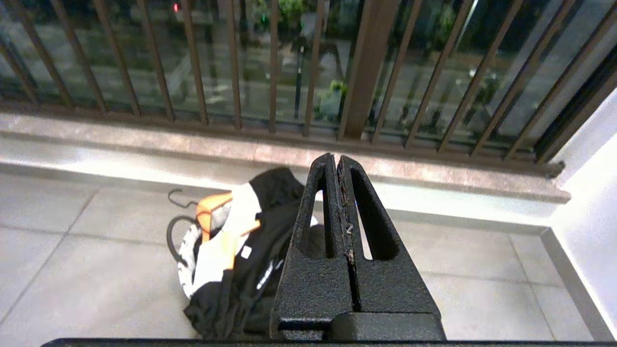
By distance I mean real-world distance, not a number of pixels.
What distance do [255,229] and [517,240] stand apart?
3.769 ft

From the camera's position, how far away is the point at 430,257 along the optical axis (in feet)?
4.097

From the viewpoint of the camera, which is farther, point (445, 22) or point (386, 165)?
point (386, 165)

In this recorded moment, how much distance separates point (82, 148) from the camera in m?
1.198

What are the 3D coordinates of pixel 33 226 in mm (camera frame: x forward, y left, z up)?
(1166, 1053, -201)

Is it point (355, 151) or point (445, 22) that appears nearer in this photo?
point (445, 22)

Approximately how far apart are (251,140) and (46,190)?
898mm

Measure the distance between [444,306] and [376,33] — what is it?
3.136ft

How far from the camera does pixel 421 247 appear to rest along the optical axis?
4.172 ft

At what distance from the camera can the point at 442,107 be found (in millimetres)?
1058

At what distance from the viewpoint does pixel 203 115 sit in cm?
113.4

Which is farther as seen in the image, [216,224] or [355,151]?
[355,151]

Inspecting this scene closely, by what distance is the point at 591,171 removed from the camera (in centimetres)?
109.4

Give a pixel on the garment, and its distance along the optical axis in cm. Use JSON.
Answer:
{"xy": [262, 232], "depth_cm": 84.2}

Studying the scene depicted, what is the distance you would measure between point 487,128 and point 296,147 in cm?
67.1

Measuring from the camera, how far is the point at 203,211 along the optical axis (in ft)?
2.884

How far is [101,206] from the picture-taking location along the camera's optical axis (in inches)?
49.12

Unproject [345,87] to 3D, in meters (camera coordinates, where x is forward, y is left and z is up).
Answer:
(1.060, -0.116, 0.291)
